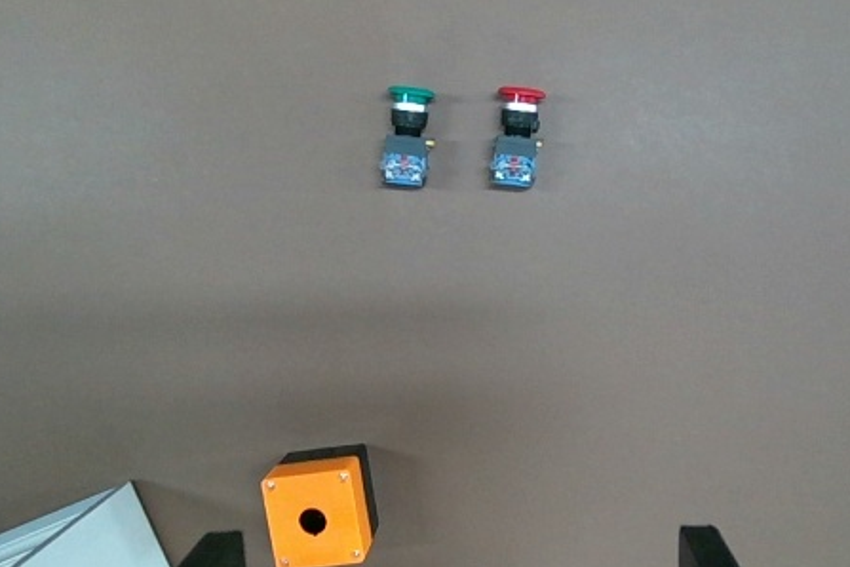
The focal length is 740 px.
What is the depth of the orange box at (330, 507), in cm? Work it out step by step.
Actual size ≈ 8.4 cm
Edge pixels: (267, 515), (372, 502)
Size in pixels = √((372 - 267)² + (515 - 502)²) = 106 px
Depth = focal length × actual size / size in pixels = 740 × 8.4 / 106 = 58.6 cm
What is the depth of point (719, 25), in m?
0.596
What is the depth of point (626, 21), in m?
0.597
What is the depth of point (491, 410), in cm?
63.5
